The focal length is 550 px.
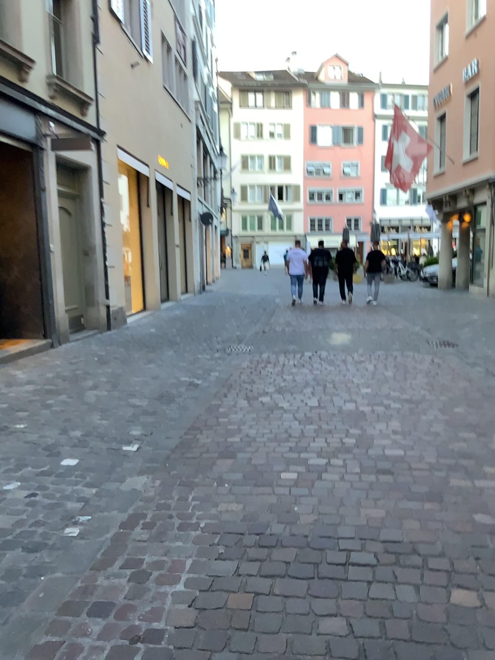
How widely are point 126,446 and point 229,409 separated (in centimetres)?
109

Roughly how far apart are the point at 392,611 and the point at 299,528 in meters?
0.67

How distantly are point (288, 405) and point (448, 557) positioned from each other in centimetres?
252

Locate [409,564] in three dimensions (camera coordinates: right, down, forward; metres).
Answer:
(0.65, 0.97, 2.21)

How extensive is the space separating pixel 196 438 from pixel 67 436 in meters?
0.94

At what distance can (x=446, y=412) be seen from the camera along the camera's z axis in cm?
434

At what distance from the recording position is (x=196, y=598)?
2.04 m

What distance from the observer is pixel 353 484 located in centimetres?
301

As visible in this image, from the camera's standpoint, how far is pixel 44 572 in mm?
2275

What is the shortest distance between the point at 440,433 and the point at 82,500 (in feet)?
7.90

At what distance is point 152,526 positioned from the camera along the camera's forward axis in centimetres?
264

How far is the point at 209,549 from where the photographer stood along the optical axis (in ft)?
7.83

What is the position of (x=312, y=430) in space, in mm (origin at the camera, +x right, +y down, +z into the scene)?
(475, 782, 4008)

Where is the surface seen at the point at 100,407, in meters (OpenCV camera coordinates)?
(-1.25, 0.72, 4.72)

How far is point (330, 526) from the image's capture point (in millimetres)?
2549

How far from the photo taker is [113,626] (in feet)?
6.27

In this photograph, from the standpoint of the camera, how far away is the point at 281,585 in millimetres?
2094
